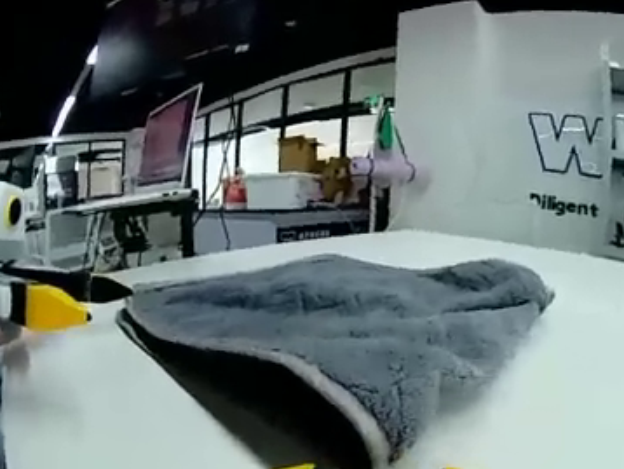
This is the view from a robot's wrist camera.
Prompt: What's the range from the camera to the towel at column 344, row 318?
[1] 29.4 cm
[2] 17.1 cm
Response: [1]

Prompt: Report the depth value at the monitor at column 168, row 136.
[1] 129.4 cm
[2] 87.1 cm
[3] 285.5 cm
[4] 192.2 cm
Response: [2]

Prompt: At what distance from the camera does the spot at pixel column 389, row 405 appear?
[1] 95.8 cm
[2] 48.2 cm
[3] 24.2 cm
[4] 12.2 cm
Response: [4]

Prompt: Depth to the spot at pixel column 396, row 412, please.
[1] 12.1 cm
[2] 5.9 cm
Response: [1]

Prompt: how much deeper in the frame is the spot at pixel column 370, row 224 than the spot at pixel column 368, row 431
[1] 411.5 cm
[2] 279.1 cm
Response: [2]

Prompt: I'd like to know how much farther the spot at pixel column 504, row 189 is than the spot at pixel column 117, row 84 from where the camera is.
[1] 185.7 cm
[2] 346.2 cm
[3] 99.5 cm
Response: [1]

